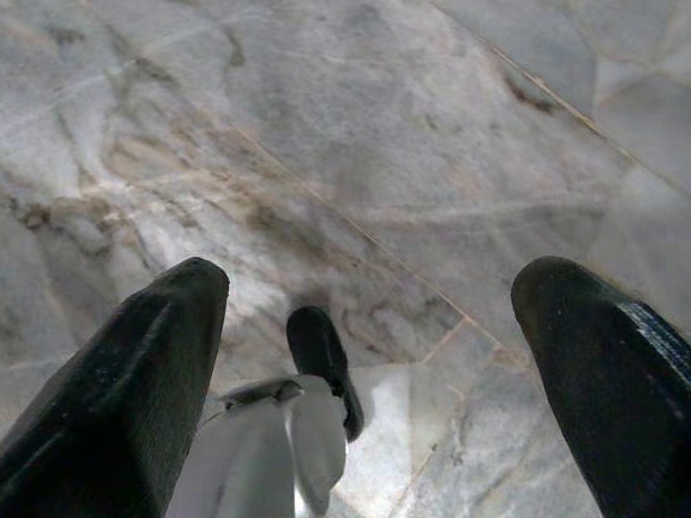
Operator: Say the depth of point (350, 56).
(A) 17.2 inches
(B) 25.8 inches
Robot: (B) 25.8 inches
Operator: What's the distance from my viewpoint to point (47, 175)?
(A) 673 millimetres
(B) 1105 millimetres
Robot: (A) 673 millimetres
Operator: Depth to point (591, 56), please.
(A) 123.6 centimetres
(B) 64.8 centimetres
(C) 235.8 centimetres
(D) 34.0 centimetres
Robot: (B) 64.8 centimetres
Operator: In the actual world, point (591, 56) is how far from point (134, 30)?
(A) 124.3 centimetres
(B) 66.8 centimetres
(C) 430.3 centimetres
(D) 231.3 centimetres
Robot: (B) 66.8 centimetres
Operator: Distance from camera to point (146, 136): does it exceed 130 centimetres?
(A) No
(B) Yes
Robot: (A) No
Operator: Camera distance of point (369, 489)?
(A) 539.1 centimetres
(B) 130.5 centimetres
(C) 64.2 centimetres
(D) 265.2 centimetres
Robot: (C) 64.2 centimetres
